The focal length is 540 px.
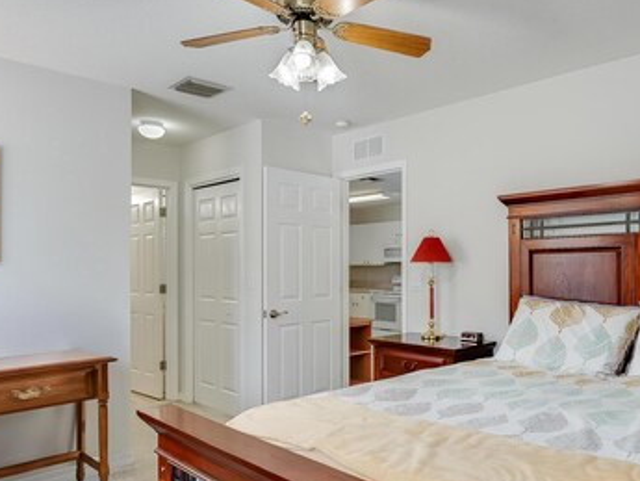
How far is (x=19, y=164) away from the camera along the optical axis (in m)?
3.62

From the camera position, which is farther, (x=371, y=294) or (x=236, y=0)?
(x=371, y=294)

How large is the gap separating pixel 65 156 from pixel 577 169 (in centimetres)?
321

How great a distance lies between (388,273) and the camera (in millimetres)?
8130

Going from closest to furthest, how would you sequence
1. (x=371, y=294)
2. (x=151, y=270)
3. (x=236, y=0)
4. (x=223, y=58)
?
1. (x=236, y=0)
2. (x=223, y=58)
3. (x=151, y=270)
4. (x=371, y=294)

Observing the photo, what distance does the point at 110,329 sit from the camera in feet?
12.6

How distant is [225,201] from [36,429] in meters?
2.25

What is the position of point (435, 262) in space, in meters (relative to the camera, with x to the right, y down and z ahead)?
(0.86, 0.17, 3.90)

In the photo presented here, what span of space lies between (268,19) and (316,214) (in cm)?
221

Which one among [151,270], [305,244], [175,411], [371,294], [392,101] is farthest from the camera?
[371,294]

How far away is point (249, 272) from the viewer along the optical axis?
4.64 meters

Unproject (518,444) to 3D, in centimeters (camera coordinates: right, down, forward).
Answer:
(56, 58, 143)

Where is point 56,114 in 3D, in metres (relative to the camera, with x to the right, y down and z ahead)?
(-1.57, -0.77, 3.75)

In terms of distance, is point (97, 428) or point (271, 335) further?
point (271, 335)

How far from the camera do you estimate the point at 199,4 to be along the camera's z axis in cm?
271

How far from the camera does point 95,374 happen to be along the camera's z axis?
3.32 metres

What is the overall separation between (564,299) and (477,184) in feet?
3.63

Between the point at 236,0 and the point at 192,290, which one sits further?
the point at 192,290

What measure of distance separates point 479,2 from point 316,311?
2.99m

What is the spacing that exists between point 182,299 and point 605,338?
13.5 ft

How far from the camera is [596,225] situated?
3024 millimetres

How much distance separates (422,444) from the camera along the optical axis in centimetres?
148

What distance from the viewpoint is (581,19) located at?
2.57 metres
